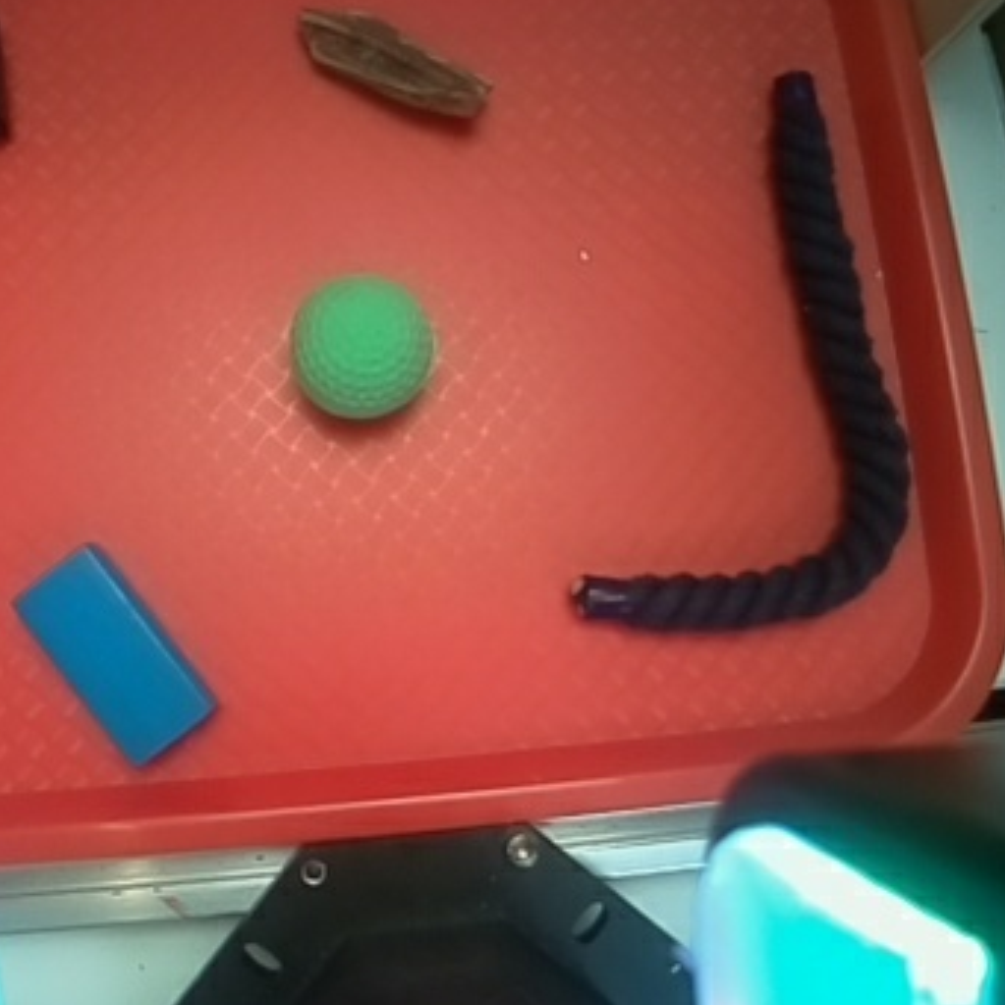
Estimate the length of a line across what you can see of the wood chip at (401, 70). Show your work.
True size ≈ 6.5 cm
Edges: (299, 19), (481, 110)
Size in the image = sqrt((481 - 299)^2 + (110 - 19)^2) = 203 px
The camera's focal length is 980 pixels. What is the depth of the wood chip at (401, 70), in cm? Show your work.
Depth = focal length * true size / size in the image = 980 * 6.5 / 203 = 31.4 cm
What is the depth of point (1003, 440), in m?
0.31
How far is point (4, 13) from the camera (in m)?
0.31
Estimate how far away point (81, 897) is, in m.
0.28
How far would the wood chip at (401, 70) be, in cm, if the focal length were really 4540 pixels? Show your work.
Depth = focal length * true size / size in the image = 4540 * 6.5 / 203 = 145.4 cm
